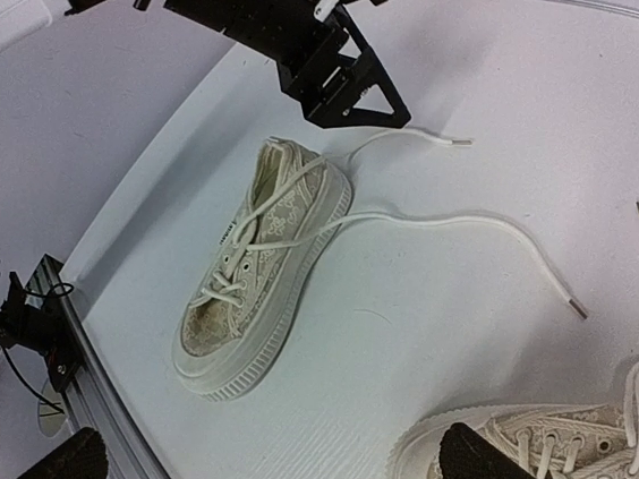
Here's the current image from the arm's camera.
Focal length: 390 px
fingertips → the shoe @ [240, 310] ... 8.8 inches.
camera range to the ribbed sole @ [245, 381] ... 12.6 inches.
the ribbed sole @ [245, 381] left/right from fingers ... 1.0 inches to the left.
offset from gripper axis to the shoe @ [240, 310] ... 1.1 inches to the left, 3.7 inches down.
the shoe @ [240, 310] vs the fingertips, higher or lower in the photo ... Higher.
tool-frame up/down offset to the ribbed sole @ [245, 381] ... 6.0 inches down.
